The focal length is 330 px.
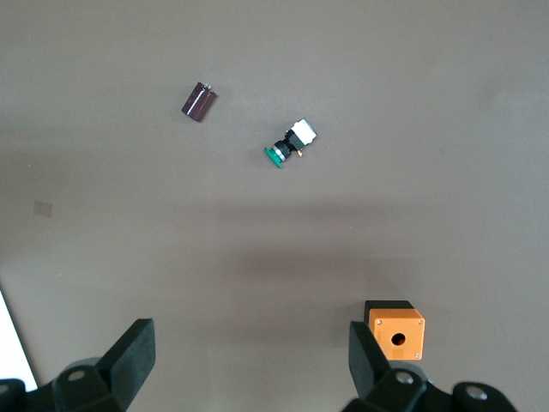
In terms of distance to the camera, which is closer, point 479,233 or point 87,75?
point 87,75

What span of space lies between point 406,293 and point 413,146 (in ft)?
0.809

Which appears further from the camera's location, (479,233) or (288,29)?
(479,233)

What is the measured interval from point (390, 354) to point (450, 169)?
30.9cm

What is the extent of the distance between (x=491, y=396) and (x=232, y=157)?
47.2 cm

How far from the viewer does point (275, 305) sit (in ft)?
1.877

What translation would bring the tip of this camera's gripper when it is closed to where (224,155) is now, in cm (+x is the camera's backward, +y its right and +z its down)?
(-36.3, -7.2, -14.1)

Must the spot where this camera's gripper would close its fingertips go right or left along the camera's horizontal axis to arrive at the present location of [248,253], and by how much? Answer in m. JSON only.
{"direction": "left", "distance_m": 0.037}

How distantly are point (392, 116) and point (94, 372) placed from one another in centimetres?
50.6

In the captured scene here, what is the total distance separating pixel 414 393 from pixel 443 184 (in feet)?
1.630

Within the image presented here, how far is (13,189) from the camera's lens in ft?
1.773

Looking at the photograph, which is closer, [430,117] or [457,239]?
[430,117]

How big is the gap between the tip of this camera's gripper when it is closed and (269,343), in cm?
45.9

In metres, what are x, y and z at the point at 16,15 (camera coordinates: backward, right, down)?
(-0.494, -0.388, -0.287)

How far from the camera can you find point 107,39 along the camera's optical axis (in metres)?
0.497

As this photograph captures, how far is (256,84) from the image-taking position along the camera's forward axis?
506mm

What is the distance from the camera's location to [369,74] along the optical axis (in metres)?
0.501

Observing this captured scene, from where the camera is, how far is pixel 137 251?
557mm

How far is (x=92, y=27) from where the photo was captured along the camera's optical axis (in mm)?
495

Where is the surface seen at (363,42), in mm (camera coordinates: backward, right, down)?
(-493, 129, -246)

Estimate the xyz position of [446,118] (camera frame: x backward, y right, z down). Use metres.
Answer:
(-0.512, 0.264, -0.137)

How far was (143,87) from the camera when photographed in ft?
1.670

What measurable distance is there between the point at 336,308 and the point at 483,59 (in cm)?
45.5

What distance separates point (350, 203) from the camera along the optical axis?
0.538 m

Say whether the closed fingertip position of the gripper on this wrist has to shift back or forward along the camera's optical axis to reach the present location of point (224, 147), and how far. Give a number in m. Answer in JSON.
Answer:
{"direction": "forward", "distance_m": 0.360}
